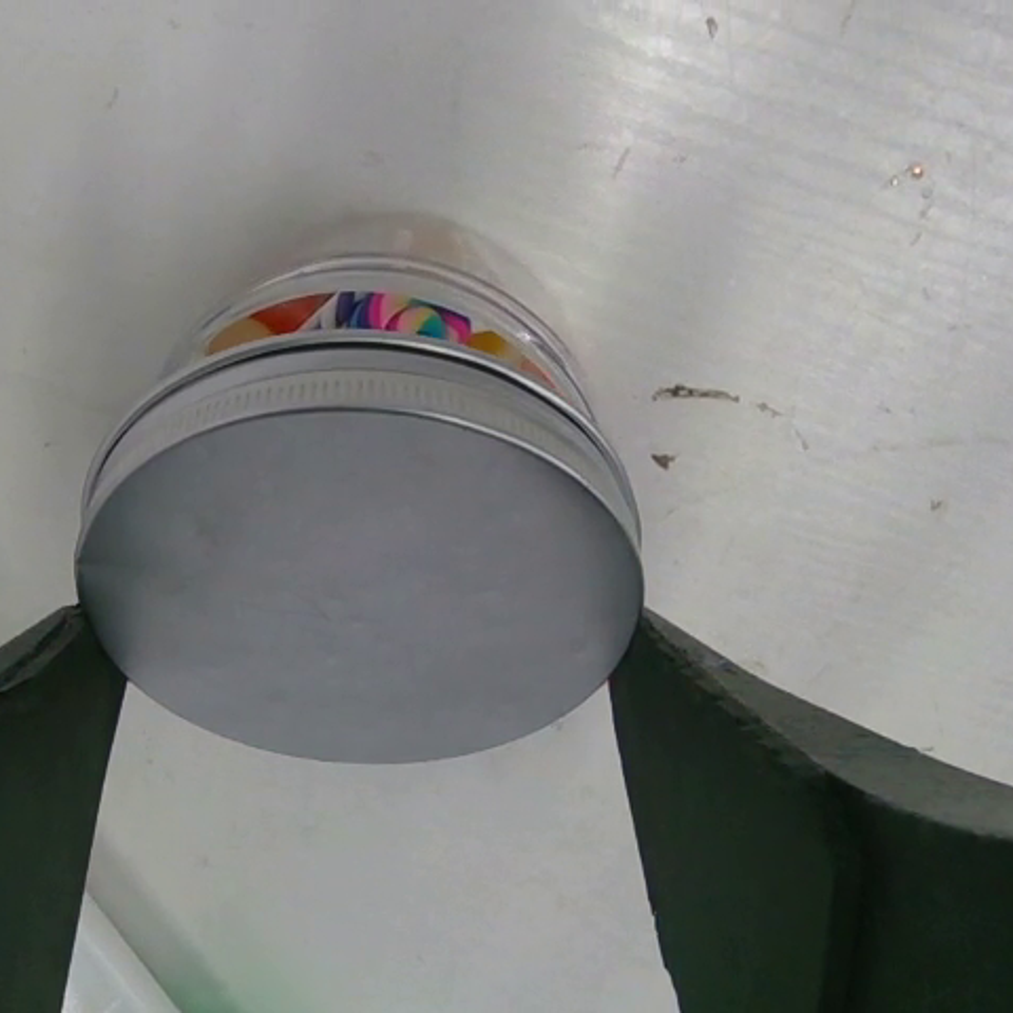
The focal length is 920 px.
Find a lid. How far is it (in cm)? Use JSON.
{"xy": [361, 585], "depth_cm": 12.6}
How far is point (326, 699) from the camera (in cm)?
14.2
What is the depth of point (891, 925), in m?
0.066
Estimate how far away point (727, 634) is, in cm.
21.7
